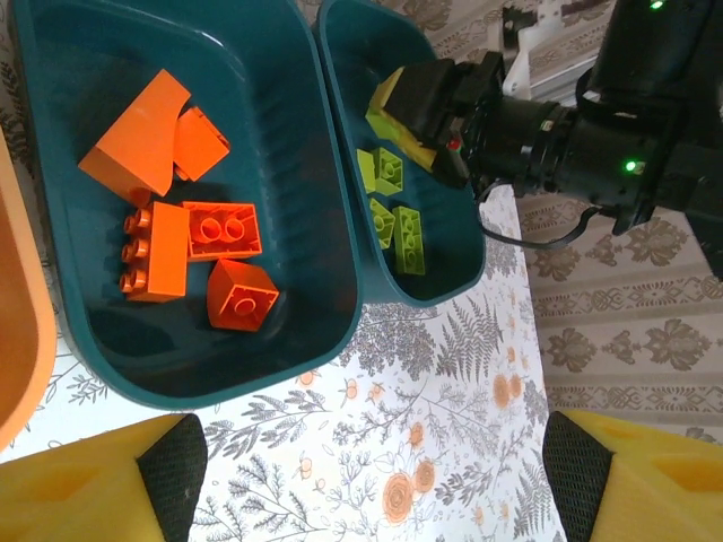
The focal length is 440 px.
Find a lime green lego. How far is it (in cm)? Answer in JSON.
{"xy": [408, 225], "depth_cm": 42.1}
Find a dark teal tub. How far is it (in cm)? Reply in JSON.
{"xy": [244, 57], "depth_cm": 30.7}
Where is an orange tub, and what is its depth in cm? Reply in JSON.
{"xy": [26, 309], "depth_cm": 15.6}
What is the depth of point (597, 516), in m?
0.074
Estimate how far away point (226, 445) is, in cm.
26.7
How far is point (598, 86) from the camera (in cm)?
26.0
